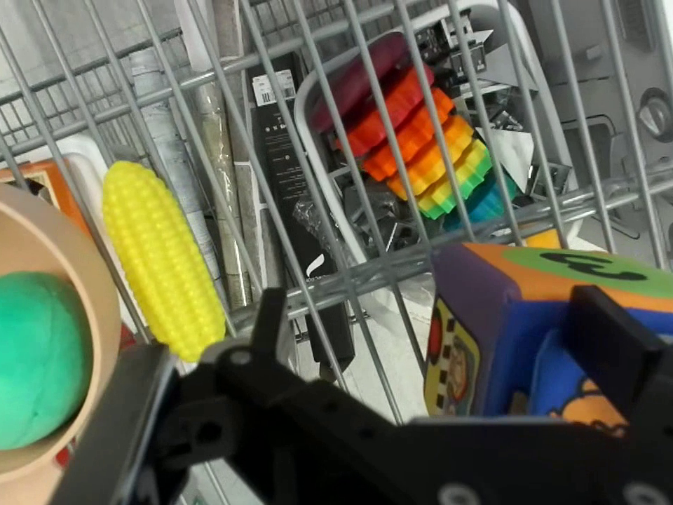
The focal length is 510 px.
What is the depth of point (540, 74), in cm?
65.2
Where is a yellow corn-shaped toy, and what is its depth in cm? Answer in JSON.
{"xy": [160, 257], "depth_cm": 20.9}
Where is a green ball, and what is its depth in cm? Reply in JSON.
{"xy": [5, 360], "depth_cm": 18.1}
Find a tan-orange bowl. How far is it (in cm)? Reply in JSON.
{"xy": [55, 238], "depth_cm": 18.1}
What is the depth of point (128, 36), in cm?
86.5
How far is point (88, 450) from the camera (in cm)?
8.5
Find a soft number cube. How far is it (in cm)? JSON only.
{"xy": [486, 315], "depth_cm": 17.4}
